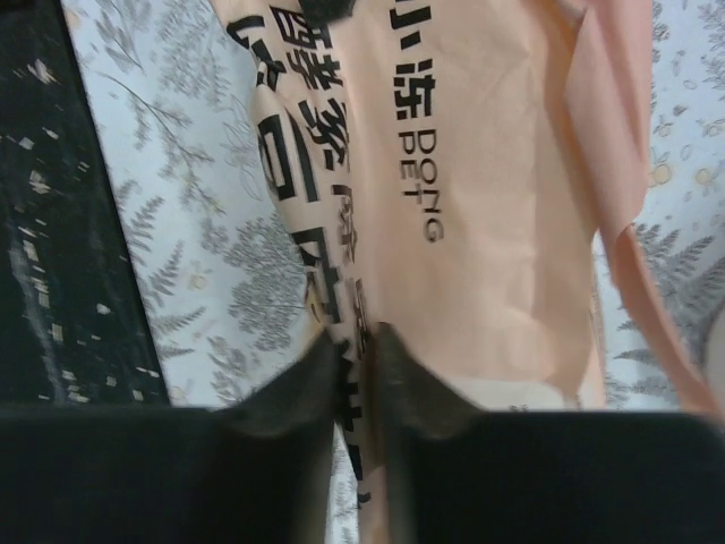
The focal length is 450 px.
Can you tell how far point <165, 145> is from the camera? Measure in cm. Reply in plain English.

Roughly 27 cm.

closer to camera: point <352, 400> or point <111, 143>? Reply in plain English.

That would be point <352, 400>.

Depth estimate for point <228, 288>, please. Measure in cm. Reply in plain English.

Looks like 28 cm.

What's the length of the vector from point <39, 328> to point <165, 145>? Measure in cm. Reply in plain English.

About 14 cm.

Quick one: depth of point <246, 265>? Measure in cm. Reply in plain English.

27 cm.

